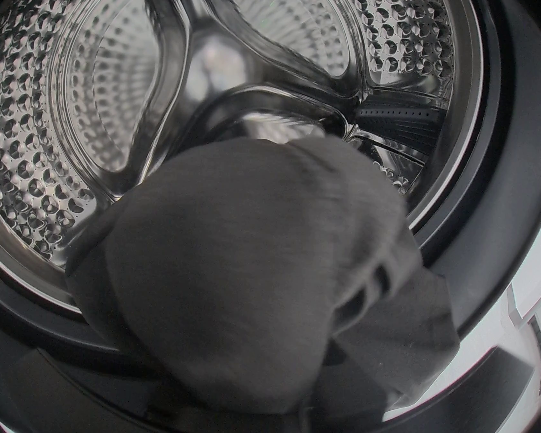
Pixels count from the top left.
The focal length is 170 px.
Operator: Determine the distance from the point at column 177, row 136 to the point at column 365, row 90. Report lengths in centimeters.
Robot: approx 32.2 cm
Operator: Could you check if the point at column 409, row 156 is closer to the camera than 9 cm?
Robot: No.
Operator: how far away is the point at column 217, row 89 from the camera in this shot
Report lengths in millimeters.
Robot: 166 mm or so.
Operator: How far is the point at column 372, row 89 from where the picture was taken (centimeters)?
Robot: It's about 22.1 cm away.
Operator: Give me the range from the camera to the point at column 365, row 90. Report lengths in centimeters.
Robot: The camera is 23.3 cm from the point at column 365, row 90.
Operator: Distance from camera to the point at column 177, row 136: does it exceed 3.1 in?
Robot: Yes.
